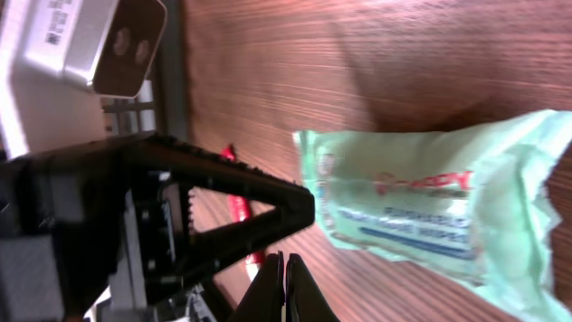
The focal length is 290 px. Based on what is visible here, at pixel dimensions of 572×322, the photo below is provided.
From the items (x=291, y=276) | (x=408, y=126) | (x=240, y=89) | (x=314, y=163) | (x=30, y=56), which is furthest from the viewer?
(x=240, y=89)

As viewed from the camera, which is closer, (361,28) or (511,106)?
(511,106)

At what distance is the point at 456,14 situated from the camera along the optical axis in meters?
0.122

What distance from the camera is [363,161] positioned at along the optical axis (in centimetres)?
14.6

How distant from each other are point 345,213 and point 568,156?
87mm

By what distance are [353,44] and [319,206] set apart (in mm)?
93

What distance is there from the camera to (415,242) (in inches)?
4.78

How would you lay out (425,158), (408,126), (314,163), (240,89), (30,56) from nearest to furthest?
(30,56)
(425,158)
(408,126)
(314,163)
(240,89)

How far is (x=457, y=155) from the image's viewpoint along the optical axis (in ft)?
0.364

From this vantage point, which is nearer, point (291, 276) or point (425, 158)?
point (291, 276)

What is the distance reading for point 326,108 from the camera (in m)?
0.190

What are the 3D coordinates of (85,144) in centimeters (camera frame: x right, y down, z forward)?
(-8.0, -0.7, 11.5)

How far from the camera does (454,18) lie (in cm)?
12.2

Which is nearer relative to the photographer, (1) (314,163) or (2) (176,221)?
(2) (176,221)

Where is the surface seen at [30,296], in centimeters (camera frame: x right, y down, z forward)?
(-7.4, 3.9, 8.5)

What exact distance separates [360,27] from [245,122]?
146 mm

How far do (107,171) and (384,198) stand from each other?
110 millimetres

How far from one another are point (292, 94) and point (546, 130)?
149mm

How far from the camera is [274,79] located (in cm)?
22.9

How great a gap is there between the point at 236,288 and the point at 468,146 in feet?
1.090

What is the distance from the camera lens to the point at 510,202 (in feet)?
0.329

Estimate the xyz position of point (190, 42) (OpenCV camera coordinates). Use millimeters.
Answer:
(-115, -143, 350)

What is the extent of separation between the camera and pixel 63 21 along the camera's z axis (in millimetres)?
97
